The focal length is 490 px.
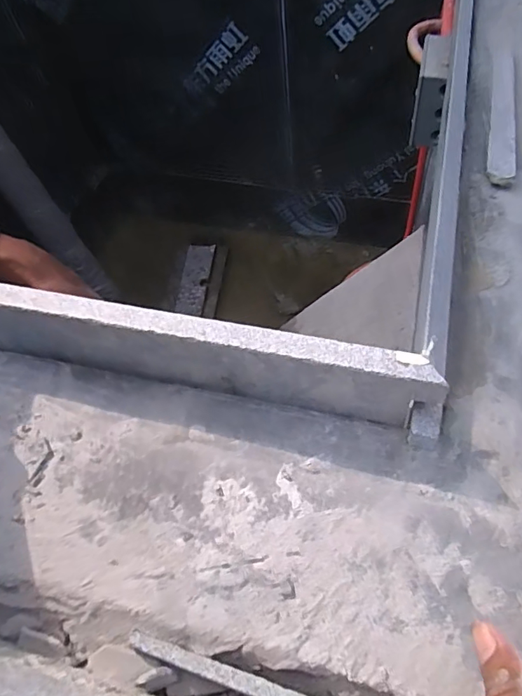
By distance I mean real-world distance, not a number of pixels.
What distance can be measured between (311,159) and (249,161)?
0.223m

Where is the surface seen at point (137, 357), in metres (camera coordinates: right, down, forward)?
(-0.092, 0.006, 0.378)

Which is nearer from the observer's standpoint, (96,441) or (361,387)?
(361,387)

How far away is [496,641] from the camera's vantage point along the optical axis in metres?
0.246

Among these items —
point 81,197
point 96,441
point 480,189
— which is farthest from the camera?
point 81,197

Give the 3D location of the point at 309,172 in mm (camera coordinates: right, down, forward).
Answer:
(171, -606, 1662)

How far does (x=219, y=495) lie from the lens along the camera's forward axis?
1.135 ft

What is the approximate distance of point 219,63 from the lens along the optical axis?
4.659 feet

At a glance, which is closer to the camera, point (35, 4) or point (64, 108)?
point (35, 4)

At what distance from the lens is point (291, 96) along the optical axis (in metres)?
1.444

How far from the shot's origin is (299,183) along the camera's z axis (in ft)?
5.619

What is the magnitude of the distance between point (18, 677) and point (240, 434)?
6.99 inches

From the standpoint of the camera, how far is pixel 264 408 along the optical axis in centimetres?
37.3

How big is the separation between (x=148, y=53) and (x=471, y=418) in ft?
5.053

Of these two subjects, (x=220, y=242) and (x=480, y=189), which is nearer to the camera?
(x=480, y=189)

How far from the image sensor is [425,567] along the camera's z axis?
0.308 metres

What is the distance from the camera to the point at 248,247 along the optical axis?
1.959m

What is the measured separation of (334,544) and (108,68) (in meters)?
1.642

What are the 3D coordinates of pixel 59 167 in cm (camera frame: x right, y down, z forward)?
(-68.8, -62.1, 171.0)

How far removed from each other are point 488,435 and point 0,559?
1.115 ft

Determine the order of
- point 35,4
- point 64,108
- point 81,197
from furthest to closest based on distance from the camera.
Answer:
1. point 81,197
2. point 64,108
3. point 35,4

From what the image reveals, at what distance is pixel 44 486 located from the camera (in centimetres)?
36.3

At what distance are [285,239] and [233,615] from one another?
1.719 m
